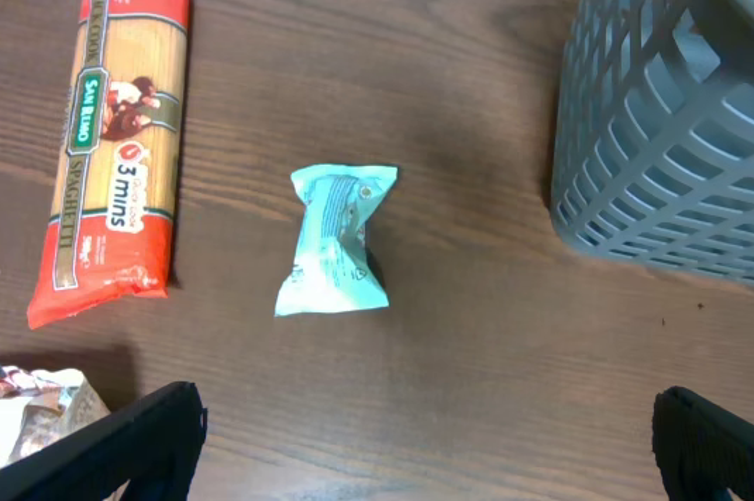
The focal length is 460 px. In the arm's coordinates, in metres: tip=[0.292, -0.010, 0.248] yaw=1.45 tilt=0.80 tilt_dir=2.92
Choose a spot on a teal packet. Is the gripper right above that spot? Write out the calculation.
Teal packet: pixel (331, 284)
Spot straight below the gripper: (389, 409)
Offset right in the picture ≈ -0.045 m
Offset up in the picture ≈ 0.082 m
Picture right, in the arm's axes = (cos(yaw), sin(yaw)) = (cos(1.45), sin(1.45)) = (0.121, 0.993)
Picture up, in the arm's axes = (-sin(yaw), cos(yaw)) = (-0.993, 0.121)
Move = offset right * picture right + offset up * picture up = -0.045 * (0.121, 0.993) + 0.082 * (-0.993, 0.121) = (-0.087, -0.035) m
Target = tip + move = (0.292, -0.010) + (-0.087, -0.035) = (0.205, -0.045) m
Length of the move = sqrt((-0.087)^2 + (-0.035)^2) = 0.094 m
Lined up (within 0.02 m)? 0.094 >= 0.02, so no
